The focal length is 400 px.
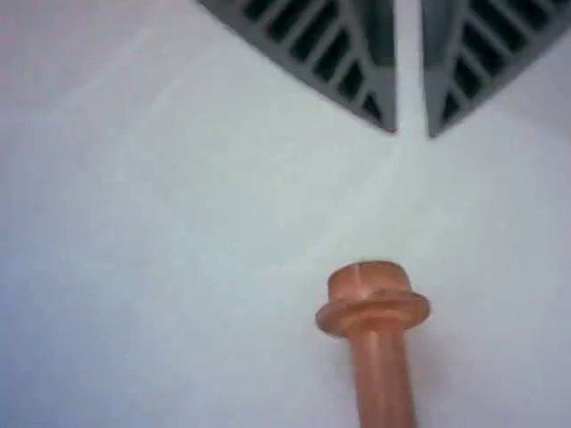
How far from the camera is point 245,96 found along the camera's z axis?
0.159 meters

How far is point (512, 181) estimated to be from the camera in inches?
6.97

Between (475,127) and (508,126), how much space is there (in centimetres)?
1.3

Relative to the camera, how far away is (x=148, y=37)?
0.488ft

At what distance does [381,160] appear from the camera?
17.3 centimetres

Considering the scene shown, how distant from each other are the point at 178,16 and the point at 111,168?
70 millimetres

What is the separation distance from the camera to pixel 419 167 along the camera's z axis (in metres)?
0.174

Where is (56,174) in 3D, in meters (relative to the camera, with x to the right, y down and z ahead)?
(-0.095, -0.015, 0.178)

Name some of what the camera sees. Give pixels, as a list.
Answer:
- bolt [375, 331]

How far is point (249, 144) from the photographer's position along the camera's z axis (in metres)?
0.170

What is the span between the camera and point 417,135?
0.545ft

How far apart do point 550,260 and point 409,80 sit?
0.120m

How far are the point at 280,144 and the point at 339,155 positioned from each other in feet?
0.083

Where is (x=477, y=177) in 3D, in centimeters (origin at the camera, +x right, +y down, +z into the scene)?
(8.7, -1.3, 17.6)

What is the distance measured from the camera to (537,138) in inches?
6.55
